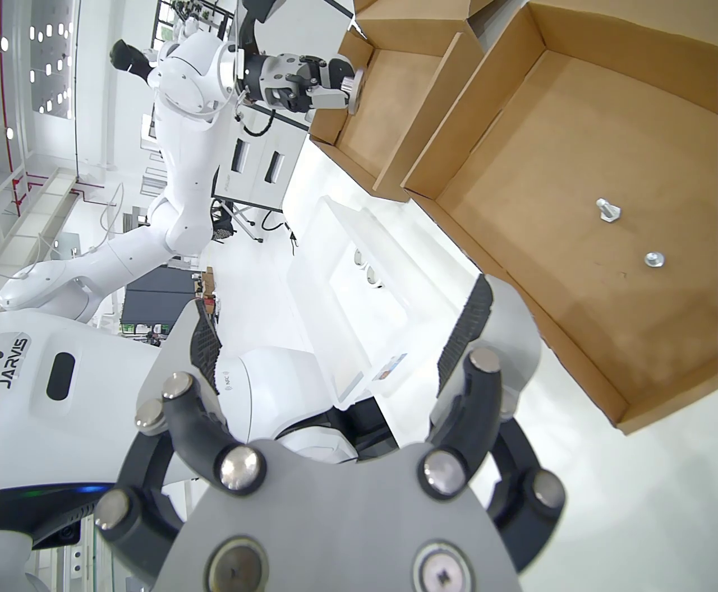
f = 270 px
Determine whether point (565, 109) is positioned farther from the camera than point (266, 251). Reply YES or NO. Answer: NO
Is point (245, 259) nearer to the point the photo was taken from than point (482, 169)? Reply YES or NO. Answer: NO
Tell me the distance from the camera to point (194, 49). Answer: Depth: 36.0 cm.
What depth does the camera see point (561, 235) at? Answer: About 25.3 cm from the camera.
How far is point (75, 107) from where the picture was taken? Answer: 445.9 cm.
Measure the straight-line distance from point (245, 259) to point (75, 107). Answer: I'd say 484.5 cm.
